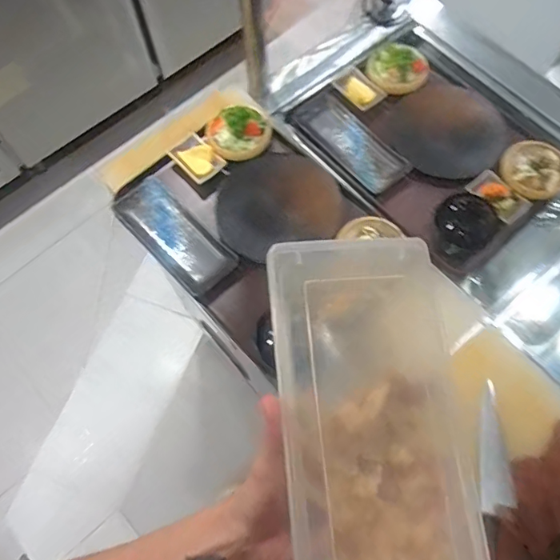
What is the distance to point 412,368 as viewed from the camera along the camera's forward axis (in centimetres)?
38.1

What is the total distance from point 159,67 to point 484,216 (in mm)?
1407

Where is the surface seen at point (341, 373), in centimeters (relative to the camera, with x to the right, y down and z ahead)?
(4.8, 7.4, 38.6)

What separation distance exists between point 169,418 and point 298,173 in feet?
3.309

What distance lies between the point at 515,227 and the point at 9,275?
1556 mm

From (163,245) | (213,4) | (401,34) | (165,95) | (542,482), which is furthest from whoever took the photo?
(165,95)

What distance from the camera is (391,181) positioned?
814 mm

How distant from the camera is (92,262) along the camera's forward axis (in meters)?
1.643

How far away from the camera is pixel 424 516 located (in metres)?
0.335

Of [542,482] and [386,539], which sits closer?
[386,539]

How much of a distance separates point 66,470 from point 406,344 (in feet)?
4.569

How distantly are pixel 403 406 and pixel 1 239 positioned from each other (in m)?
1.710

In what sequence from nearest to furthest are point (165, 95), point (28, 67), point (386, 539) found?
1. point (386, 539)
2. point (28, 67)
3. point (165, 95)

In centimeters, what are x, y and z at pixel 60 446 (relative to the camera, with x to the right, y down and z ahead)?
(-65.4, 49.7, 145.0)

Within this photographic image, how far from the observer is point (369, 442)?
345 millimetres

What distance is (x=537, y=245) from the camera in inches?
31.68

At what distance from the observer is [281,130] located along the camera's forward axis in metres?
0.806

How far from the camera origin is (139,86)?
5.636 feet

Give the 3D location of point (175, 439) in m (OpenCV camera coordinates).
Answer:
(-0.321, 0.491, 1.498)

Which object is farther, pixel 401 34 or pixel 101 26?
pixel 101 26

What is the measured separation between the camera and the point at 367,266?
0.355 m

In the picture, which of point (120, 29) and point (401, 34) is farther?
point (120, 29)

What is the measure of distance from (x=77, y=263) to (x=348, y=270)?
4.919ft
